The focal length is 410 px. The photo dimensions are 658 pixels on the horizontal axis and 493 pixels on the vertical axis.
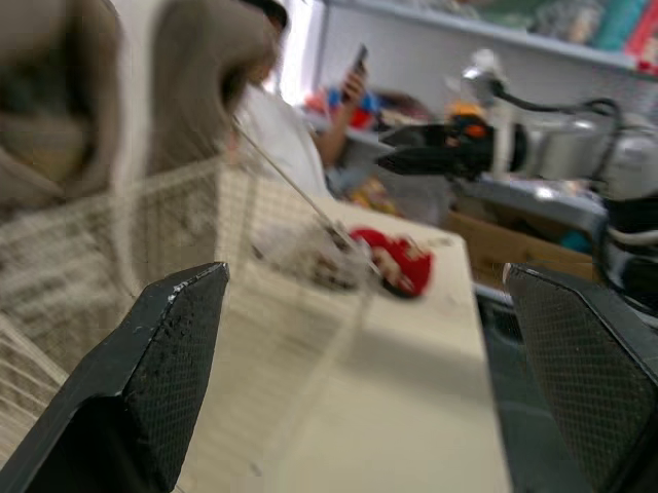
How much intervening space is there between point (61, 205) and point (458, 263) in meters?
0.613

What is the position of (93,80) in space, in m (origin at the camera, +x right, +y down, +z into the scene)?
(-0.120, -0.083, 0.200)

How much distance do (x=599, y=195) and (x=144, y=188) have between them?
410 mm

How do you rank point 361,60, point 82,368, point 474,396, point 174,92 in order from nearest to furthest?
point 82,368, point 174,92, point 474,396, point 361,60

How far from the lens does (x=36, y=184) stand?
19.1 centimetres

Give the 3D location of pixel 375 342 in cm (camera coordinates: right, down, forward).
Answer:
(5.0, 11.1, 46.5)

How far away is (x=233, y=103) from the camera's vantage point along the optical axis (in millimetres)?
318

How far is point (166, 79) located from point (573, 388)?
11.43 inches

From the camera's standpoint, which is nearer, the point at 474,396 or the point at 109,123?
the point at 109,123

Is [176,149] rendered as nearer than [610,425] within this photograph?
No

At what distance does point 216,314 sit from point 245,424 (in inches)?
11.02

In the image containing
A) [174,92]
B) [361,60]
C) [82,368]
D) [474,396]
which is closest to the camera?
[82,368]

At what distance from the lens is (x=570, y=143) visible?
14.18 inches

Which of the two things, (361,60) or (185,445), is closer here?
(185,445)

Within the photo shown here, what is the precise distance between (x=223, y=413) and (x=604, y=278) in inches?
16.10

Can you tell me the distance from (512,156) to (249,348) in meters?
0.316

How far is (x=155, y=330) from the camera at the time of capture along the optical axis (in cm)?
6.5

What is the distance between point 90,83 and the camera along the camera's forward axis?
200 mm

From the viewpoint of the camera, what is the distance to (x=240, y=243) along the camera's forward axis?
1.384 feet

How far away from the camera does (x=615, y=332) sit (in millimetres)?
65

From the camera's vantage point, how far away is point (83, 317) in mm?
258

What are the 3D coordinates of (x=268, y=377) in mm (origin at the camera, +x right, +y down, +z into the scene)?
(-60, 125, 385)

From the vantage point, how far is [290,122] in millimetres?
1210
